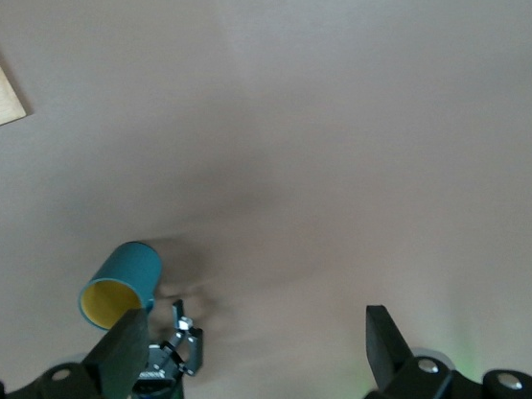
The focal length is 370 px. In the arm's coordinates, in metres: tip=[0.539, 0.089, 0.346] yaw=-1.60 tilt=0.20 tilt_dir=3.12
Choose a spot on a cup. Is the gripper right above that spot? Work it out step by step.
Cup: at (136, 281)
Where the gripper would land: (270, 140)
Error right in the picture ≈ -0.169 m
Error up in the picture ≈ -0.158 m
Picture right, in the arm's axes = (cos(yaw), sin(yaw)) = (cos(-1.60), sin(-1.60)) = (-0.029, -1.000)
Picture up, in the arm's axes = (-sin(yaw), cos(yaw)) = (1.000, -0.029)
Move = error right × picture right + error up × picture up = -0.169 × (-0.029, -1.000) + (-0.158) × (1.000, -0.029) = (-0.153, 0.174) m
New position = tip + move = (0.539, 0.089) + (-0.153, 0.174) = (0.386, 0.263) m
Length of the move = √((-0.153)² + 0.174²) = 0.232 m
Lined up (within 0.02 m)? 0.232 ≥ 0.02, so no
